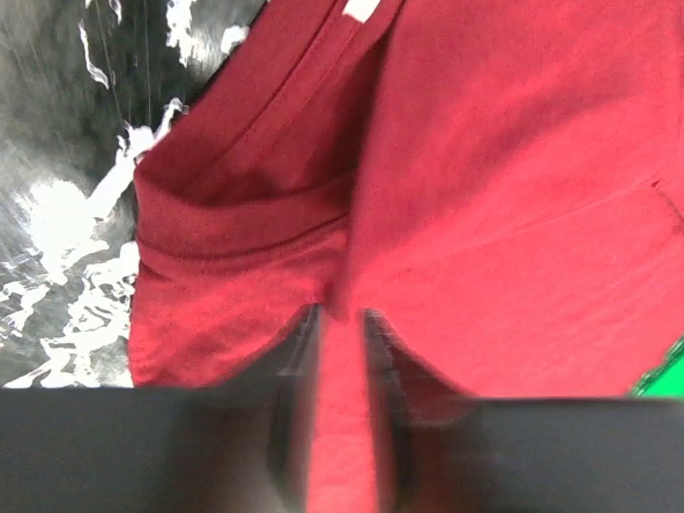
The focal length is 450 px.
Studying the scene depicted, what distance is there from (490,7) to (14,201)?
15.9cm

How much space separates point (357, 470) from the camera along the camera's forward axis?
12.04 inches

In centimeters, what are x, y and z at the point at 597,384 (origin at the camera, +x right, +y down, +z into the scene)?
(27.3, 13.6, 47.3)

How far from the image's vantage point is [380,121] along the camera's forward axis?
15.4 cm

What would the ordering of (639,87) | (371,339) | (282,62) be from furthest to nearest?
(639,87) > (282,62) > (371,339)

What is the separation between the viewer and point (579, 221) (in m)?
0.261

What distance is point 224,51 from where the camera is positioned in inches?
4.89

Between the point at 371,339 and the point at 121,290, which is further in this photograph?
the point at 121,290

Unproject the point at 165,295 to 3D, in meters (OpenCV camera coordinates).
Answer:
(-0.061, 0.013, 0.155)

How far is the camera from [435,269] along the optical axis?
22.6 cm

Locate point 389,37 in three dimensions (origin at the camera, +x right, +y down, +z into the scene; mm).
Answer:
(15, -69, 141)

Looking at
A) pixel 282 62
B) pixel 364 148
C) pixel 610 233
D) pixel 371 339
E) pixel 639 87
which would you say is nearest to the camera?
pixel 371 339

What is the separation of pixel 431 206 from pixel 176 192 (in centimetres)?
9.6

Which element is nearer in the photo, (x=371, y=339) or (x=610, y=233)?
(x=371, y=339)

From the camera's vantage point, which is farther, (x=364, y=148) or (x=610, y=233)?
(x=610, y=233)

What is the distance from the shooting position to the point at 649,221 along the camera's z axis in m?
0.301

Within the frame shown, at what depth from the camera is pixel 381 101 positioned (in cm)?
15.1

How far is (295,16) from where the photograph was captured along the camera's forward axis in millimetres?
125

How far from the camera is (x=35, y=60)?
0.107 metres

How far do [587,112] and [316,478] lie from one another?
0.856ft

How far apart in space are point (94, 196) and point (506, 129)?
150 millimetres

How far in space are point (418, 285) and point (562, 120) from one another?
0.324 feet

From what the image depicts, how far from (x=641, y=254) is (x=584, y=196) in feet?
0.492
